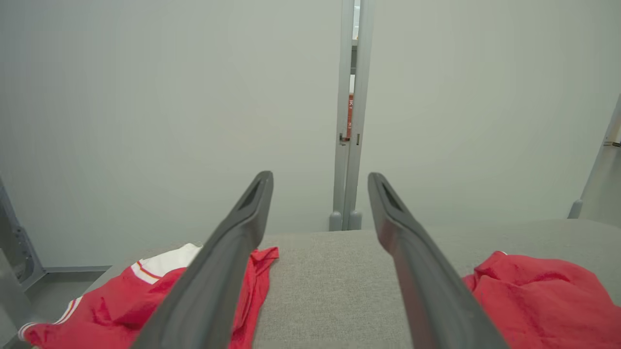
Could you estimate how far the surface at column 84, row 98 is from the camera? ~577 mm
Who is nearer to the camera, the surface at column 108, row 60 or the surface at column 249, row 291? the surface at column 249, row 291
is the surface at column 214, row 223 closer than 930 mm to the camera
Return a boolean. true
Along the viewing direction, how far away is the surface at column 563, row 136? ~761 mm
